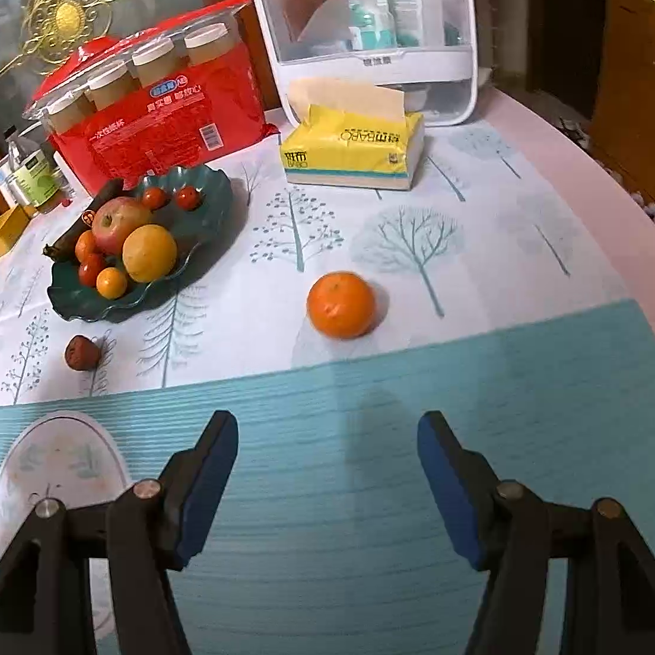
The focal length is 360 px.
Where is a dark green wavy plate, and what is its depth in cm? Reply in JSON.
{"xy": [195, 228], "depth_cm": 35.1}
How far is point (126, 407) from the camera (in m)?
0.244
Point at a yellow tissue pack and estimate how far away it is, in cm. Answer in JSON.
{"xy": [343, 148], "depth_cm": 31.6}
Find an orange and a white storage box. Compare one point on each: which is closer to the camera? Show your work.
Orange: pixel (340, 303), depth: about 22.4 cm
White storage box: pixel (366, 27), depth: about 31.8 cm
Depths: 22.4 < 31.8
Answer: orange
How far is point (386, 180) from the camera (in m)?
0.327
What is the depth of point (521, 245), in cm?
26.8
